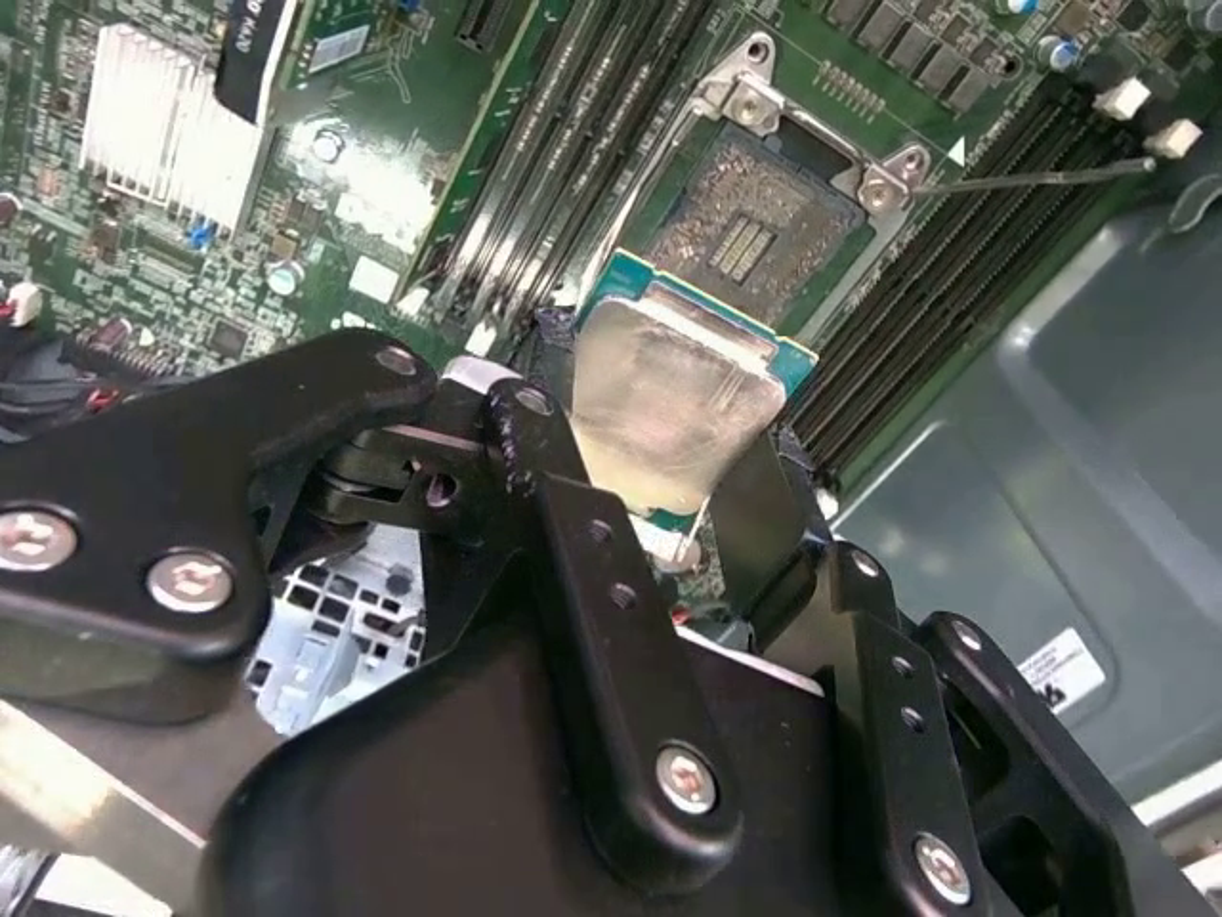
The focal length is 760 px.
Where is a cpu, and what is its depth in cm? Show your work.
Location: (669, 402)
Edge pixels: (573, 349), (747, 444)
Apparent size = √((747 − 573)² + (444 − 349)²) = 198 px
Physical size ≈ 4.0 cm
Distance = focal length × physical size ÷ apparent size = 760 × 4.0 ÷ 198 = 15.4 cm
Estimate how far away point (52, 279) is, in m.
0.244
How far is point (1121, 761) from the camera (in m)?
0.159
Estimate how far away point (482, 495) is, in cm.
10.7
